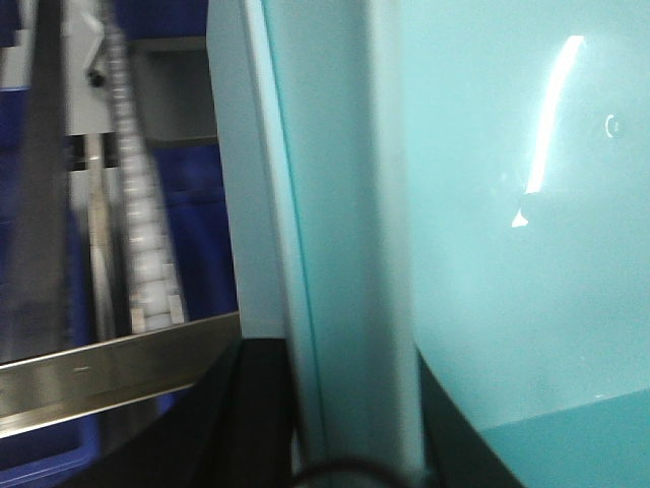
Comparing the teal panel at (488, 255) and the roller rail at (143, 234), the smaller distance from the camera belongs to the teal panel.
The photo places pixel (33, 99) at a depth of fifty-four centimetres.
From the lens, pixel (273, 337) is about eleven centimetres away.
